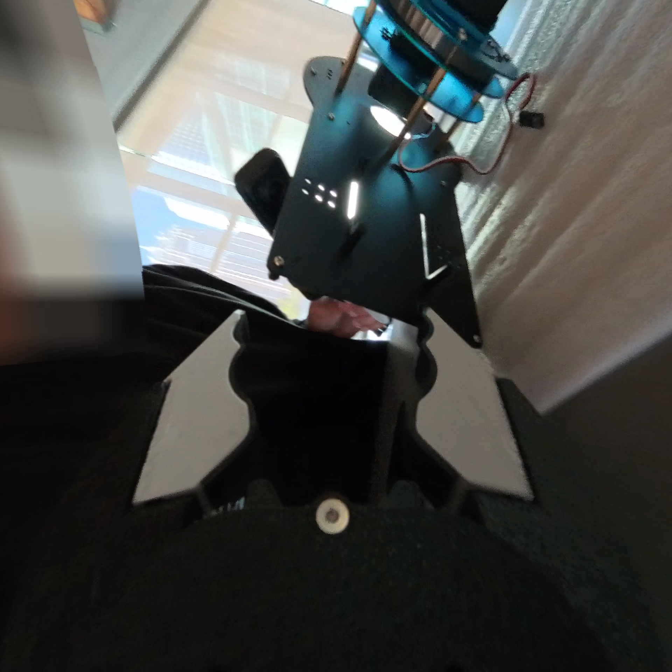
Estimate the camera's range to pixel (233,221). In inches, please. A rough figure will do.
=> It's about 82 in away.
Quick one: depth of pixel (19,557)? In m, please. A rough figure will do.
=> I'd estimate 0.18 m.
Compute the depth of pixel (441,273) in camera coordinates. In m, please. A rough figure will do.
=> I'd say 0.16 m.
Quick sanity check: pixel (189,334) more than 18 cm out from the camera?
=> yes
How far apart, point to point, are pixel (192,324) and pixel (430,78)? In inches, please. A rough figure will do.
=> ~12 in
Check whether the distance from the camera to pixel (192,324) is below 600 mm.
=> yes
